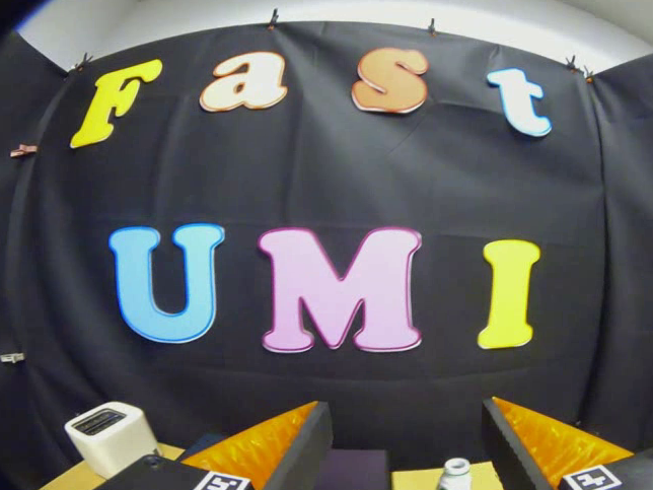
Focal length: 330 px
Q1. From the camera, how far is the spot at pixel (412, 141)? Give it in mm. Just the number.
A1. 811

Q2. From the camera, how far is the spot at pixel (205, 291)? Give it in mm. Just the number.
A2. 777

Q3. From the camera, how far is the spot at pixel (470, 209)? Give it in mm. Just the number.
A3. 779

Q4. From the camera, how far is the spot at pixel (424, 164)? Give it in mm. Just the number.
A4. 800

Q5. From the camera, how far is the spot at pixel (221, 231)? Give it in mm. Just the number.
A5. 790

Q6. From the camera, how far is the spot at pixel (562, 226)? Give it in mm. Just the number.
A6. 771

